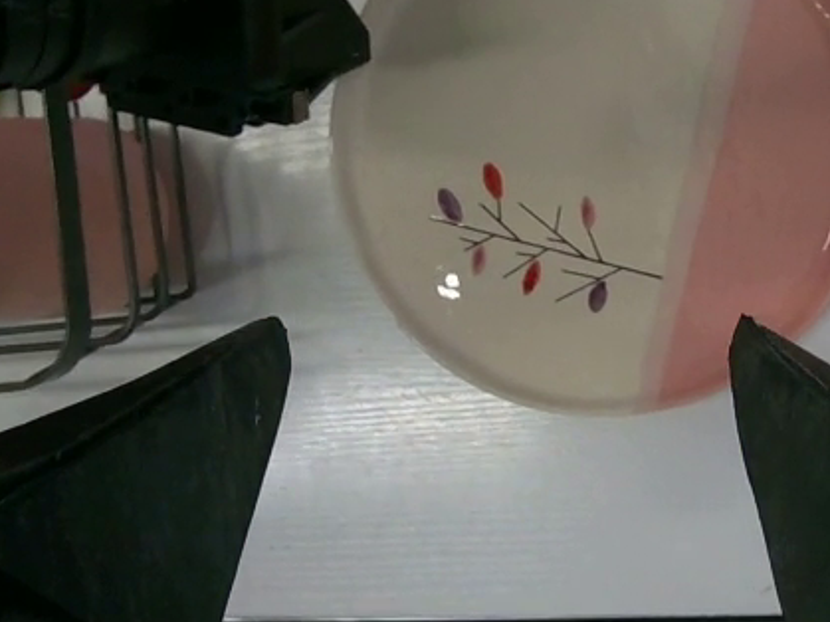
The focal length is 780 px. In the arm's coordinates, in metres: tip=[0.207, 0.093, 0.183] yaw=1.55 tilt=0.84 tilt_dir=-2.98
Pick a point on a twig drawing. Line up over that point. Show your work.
Twig drawing: pixel (593, 270)
Spot straight below the gripper: (612, 266)
Offset right in the picture ~ -0.007 m
Offset up in the picture ~ -0.002 m
Picture right, in the arm's axes = (cos(yaw), sin(yaw)) = (cos(1.55), sin(1.55)) = (0.021, 1.000)
Picture up, in the arm's axes = (-sin(yaw), cos(yaw)) = (-1.000, 0.021)
Move = offset right * picture right + offset up * picture up = -0.007 * (0.021, 1.000) + (-0.002) * (-1.000, 0.021) = (0.002, -0.007) m
Goal = tip + move = (0.207, 0.093) + (0.002, -0.007) = (0.209, 0.086) m
Length of the move = sqrt(0.002**2 + (-0.007)**2) = 0.007 m
Already lined up (within 0.02 m)? 0.007 < 0.02, so yes
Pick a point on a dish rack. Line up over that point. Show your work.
Dish rack: pixel (70, 337)
Spot straight below the gripper: (612, 266)
Offset right in the picture ~ -0.161 m
Offset up in the picture ~ -0.016 m
Picture right, in the arm's axes = (cos(yaw), sin(yaw)) = (cos(1.55), sin(1.55)) = (0.021, 1.000)
Picture up, in the arm's axes = (-sin(yaw), cos(yaw)) = (-1.000, 0.021)
Move = offset right * picture right + offset up * picture up = -0.161 * (0.021, 1.000) + (-0.016) * (-1.000, 0.021) = (0.013, -0.161) m
Goal = tip + move = (0.207, 0.093) + (0.013, -0.161) = (0.220, -0.068) m
Length of the move = sqrt(0.013**2 + (-0.161)**2) = 0.162 m
Already lined up (within 0.02 m)? 0.162 >= 0.02, so no
